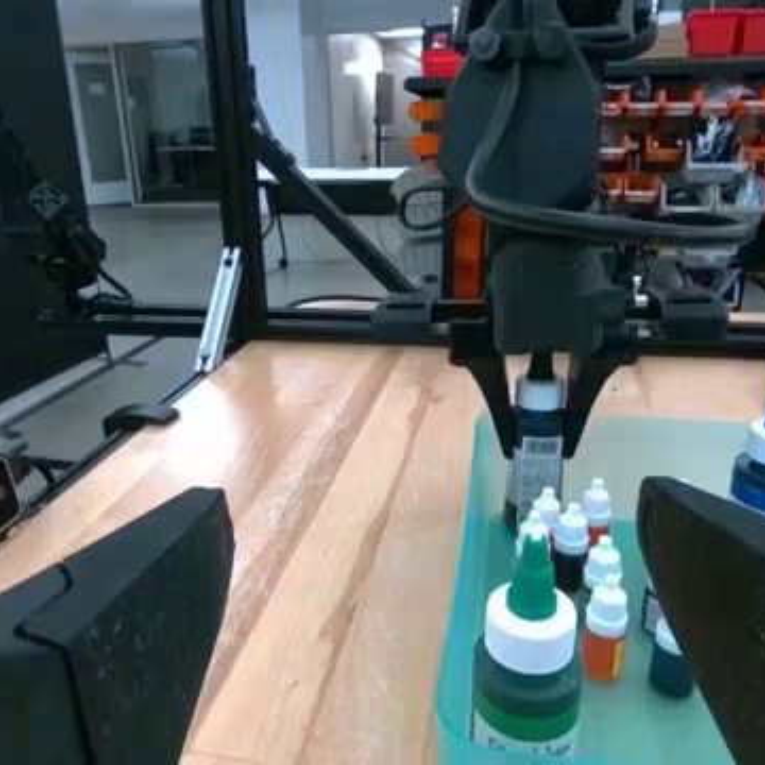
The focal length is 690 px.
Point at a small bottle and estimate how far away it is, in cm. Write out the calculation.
Location: (608, 608)
Edges: (599, 680), (612, 574)
Size in pixels = sqrt((612 - 599)**2 + (680 - 574)**2) = 107 px
True size ~ 4.6 cm
Distance from the camera = focal length * true size / size in pixels = 690 * 4.6 / 107 = 29.7 cm
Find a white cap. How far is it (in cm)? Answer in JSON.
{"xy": [604, 555], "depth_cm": 32.2}
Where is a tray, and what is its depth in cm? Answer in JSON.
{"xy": [640, 729], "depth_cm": 28.0}
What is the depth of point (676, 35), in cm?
181.2
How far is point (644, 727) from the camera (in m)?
0.281
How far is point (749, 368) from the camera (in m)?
0.671
